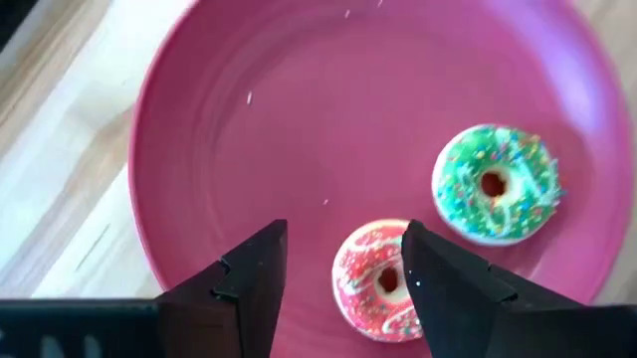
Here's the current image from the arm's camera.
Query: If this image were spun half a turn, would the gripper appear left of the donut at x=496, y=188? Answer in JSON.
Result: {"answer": "no"}
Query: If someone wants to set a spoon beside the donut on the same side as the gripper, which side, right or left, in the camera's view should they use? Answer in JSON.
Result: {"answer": "left"}
